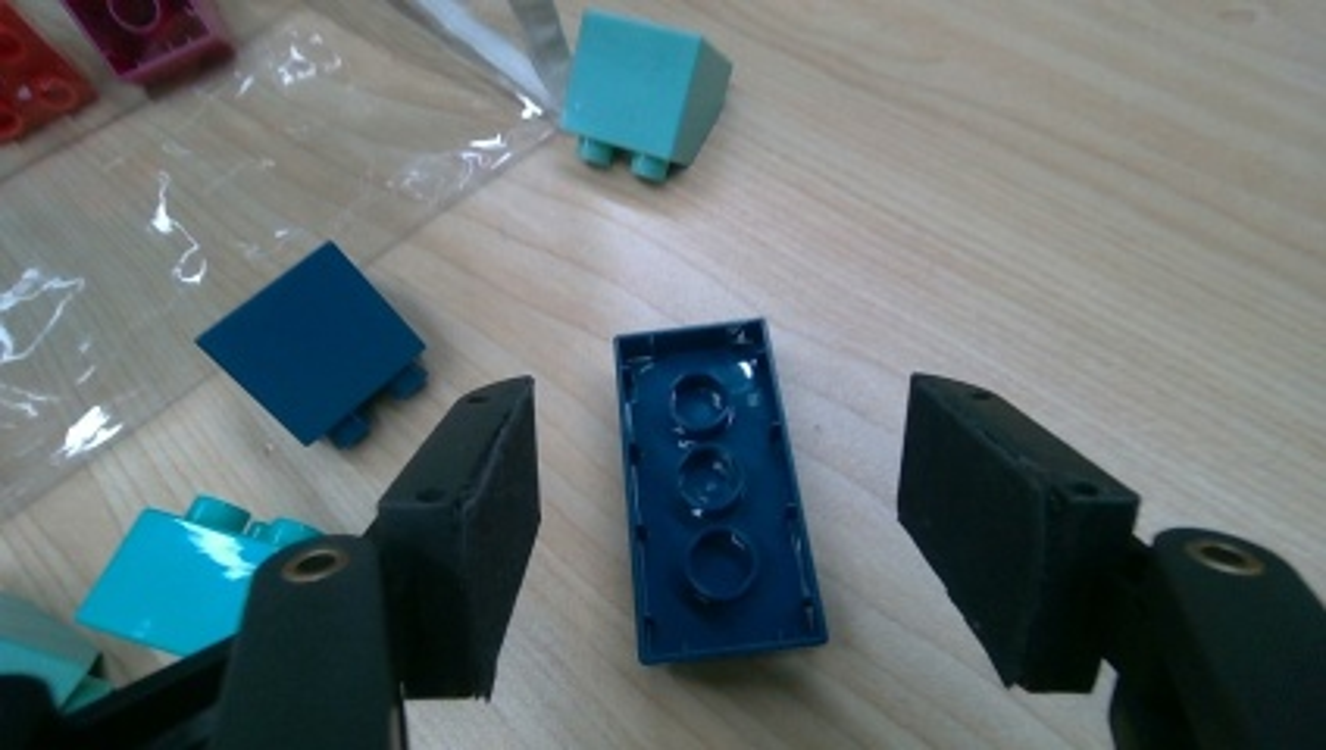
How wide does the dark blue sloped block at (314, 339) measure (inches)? 1.2 in
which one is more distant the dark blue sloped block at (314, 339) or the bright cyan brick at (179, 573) the dark blue sloped block
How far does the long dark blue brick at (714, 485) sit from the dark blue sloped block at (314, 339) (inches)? 3.3 in
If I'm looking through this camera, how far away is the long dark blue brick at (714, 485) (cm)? 13.0 cm
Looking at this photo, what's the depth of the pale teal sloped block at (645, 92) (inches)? 6.4 in
